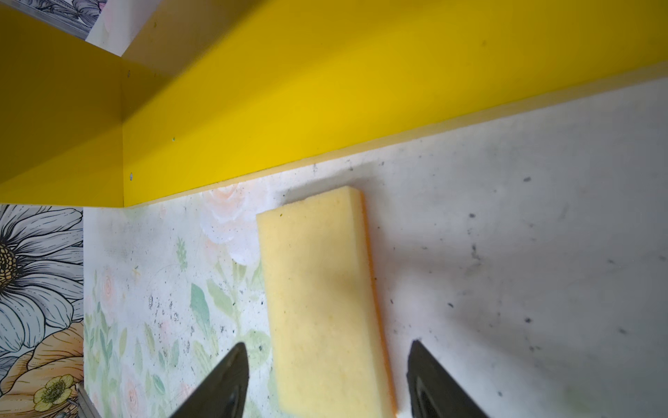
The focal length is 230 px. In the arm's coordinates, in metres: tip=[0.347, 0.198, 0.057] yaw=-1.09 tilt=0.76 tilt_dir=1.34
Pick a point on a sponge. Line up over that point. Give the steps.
Sponge: pixel (330, 353)
Going straight down, the gripper lands at: (352, 333)
Gap right in the image: about -0.013 m
Gap up in the image: about -0.012 m
Image right, in the arm's axes = (cos(yaw), sin(yaw)) = (cos(-1.09), sin(-1.09)) = (0.462, -0.887)
Image up, in the arm's axes = (-sin(yaw), cos(yaw)) = (0.887, 0.462)
Move = gap right * image right + gap up * image up = -0.013 * (0.462, -0.887) + (-0.012) * (0.887, 0.462) = (-0.017, 0.006) m
New position = tip + move = (0.347, 0.198) + (-0.017, 0.006) = (0.330, 0.204) m
Distance to move = sqrt((-0.017)^2 + 0.006^2) = 0.018 m
Lined up to begin with (within 0.02 m)? 0.018 < 0.02, so yes
